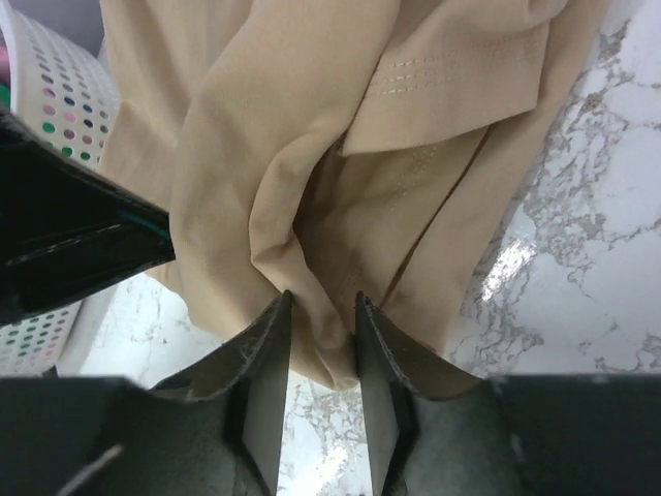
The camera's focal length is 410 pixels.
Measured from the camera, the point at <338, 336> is 15.7 centimetres away.
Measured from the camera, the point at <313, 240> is 17.7 centimetres away.
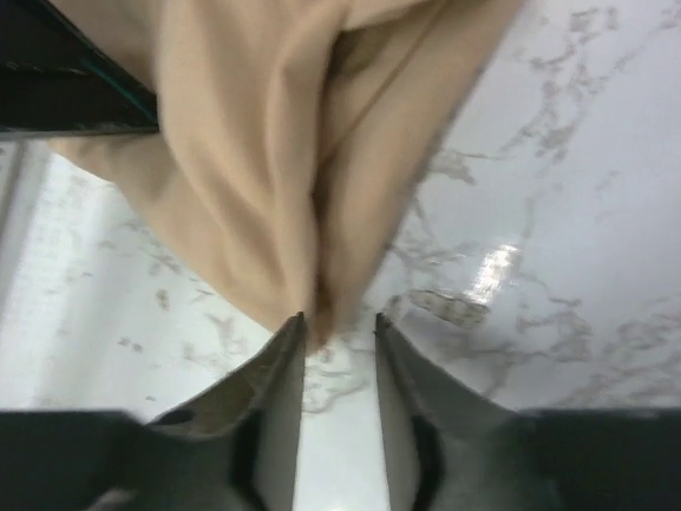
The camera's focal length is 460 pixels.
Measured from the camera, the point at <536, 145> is 13.3 centimetres away.
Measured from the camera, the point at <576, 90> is 12.8 centimetres away.
